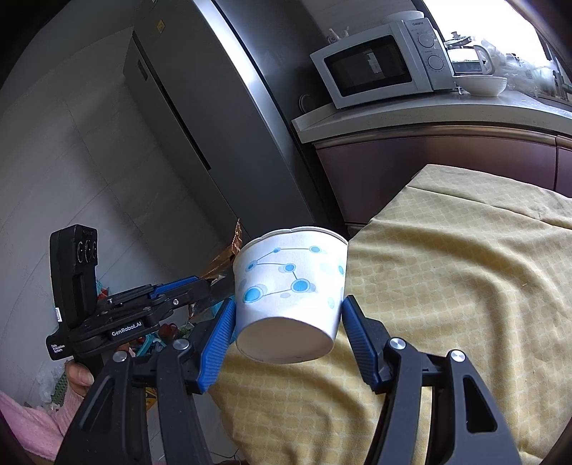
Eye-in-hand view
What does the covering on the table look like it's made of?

It looks like a wrinkled woven fabric.

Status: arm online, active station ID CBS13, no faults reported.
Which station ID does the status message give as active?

The active station ID is CBS13.

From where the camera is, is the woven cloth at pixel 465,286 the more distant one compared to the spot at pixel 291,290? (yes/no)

yes

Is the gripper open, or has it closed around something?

Closed around a white cup-like object

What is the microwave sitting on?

The microwave is sitting on the grey kitchen counter.

